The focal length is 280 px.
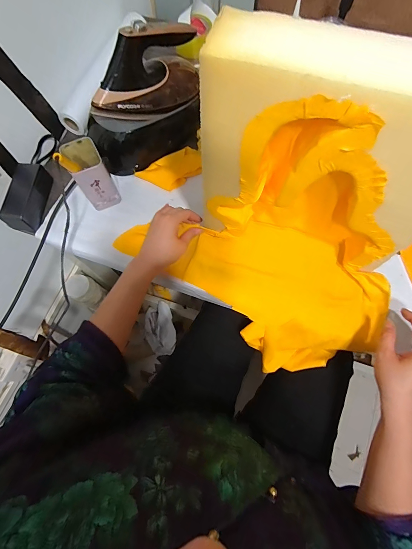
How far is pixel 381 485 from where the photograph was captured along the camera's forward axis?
0.367 metres

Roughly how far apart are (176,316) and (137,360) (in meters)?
0.262

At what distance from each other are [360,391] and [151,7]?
1.176m

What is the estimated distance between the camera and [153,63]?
1.824ft

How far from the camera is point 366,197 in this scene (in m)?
0.331

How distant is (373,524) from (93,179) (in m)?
0.669

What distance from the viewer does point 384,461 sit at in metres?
0.373

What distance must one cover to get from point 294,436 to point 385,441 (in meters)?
0.179

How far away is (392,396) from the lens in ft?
1.260

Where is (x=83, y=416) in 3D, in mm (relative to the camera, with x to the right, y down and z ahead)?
(-147, 171, 339)

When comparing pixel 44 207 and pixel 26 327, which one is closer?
pixel 44 207

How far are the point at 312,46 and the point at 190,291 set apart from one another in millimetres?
389

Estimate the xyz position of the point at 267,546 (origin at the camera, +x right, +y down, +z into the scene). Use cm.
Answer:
(5.4, 23.7, 24.7)

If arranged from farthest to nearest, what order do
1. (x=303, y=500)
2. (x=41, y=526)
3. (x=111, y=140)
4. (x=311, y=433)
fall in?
(x=111, y=140), (x=311, y=433), (x=303, y=500), (x=41, y=526)

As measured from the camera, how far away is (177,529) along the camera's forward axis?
0.738 feet

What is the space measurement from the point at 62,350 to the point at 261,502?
12.94 inches

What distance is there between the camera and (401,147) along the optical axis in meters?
0.264

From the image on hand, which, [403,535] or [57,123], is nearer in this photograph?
[403,535]

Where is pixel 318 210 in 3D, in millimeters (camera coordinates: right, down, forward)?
(174, -99, 439)

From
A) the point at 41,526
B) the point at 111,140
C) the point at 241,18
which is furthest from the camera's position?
the point at 111,140

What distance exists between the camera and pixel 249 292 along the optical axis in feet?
1.707

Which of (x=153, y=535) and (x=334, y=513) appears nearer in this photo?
(x=153, y=535)

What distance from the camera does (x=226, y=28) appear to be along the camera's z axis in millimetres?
252
